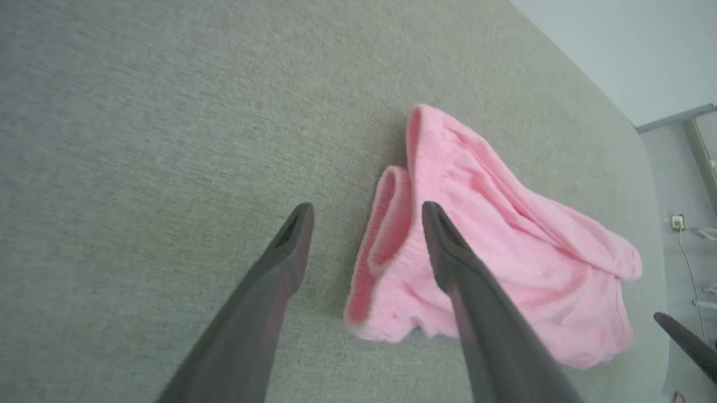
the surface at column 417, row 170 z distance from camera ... 7 inches
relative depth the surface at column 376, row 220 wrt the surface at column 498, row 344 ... 4 inches
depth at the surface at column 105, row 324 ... 4 inches
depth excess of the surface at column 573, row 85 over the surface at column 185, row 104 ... 9 inches
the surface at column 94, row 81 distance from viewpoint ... 5 inches
